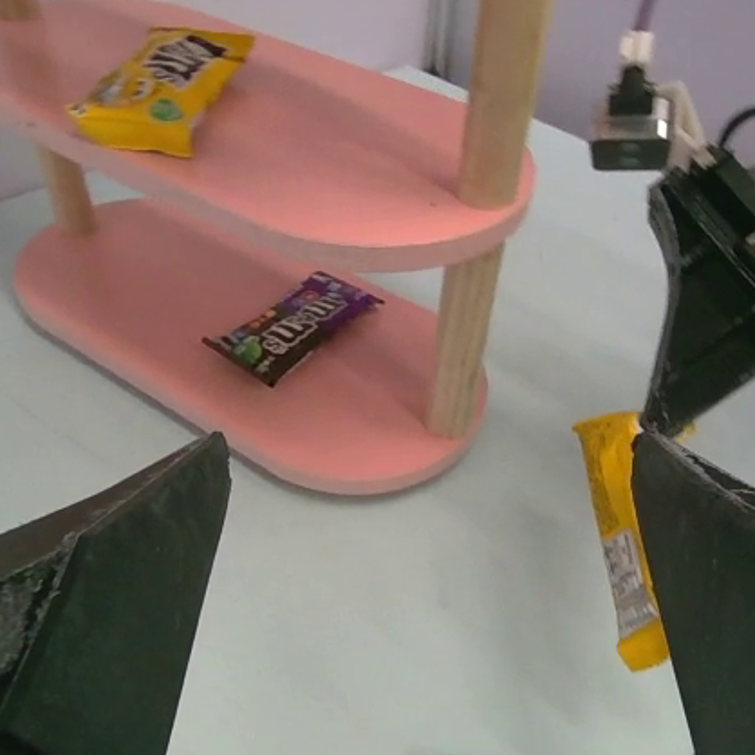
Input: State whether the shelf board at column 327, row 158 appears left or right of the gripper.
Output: left
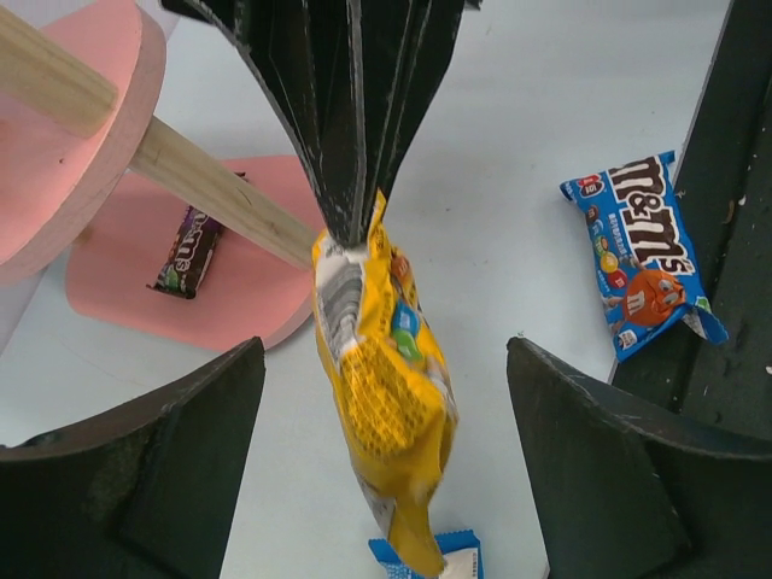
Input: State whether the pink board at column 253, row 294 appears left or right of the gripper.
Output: left
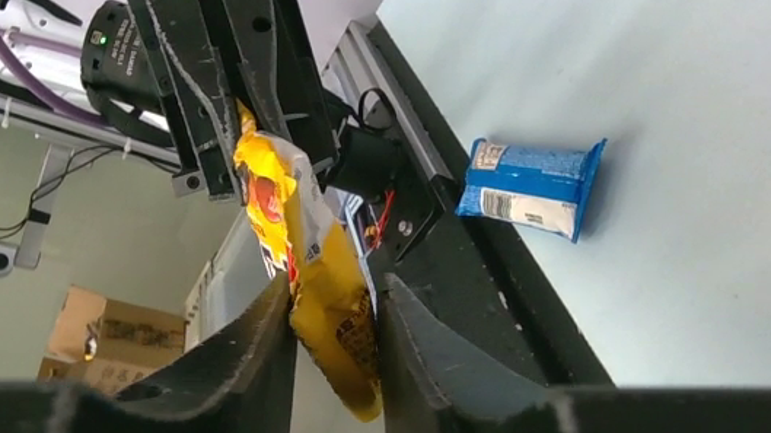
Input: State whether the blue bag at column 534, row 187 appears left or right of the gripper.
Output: right
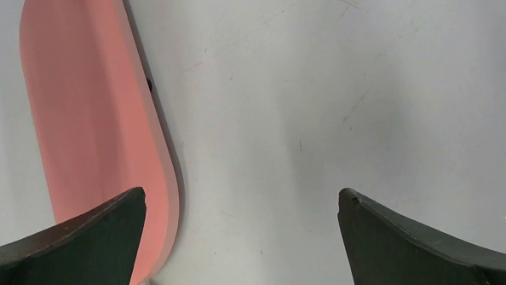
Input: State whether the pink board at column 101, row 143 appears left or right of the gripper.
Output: left
